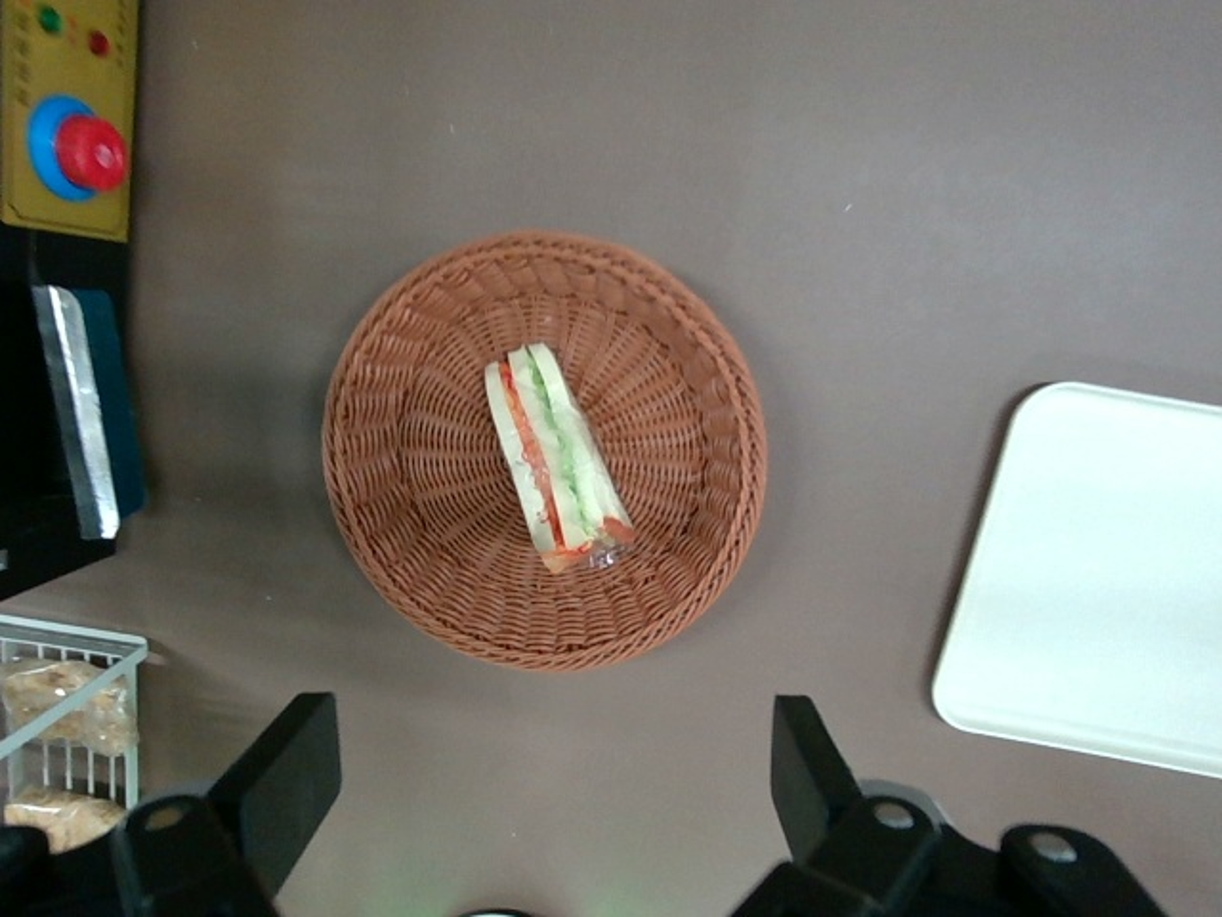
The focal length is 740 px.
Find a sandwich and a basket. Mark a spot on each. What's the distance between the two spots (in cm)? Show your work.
Sandwich: at (579, 524), depth ≈ 45.4 cm
Basket: at (655, 371), depth ≈ 50.2 cm
Gap in the image plane ≈ 11.1 cm
Depth gap = 50.2 - 45.4 = 4.8 cm
Distance = sqrt(gap in the image plane^2 + depth gap^2) = sqrt(11.1^2 + 4.8^2) = 12.1 cm
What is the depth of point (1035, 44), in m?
0.449
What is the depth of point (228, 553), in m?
0.567
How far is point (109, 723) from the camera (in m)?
0.550
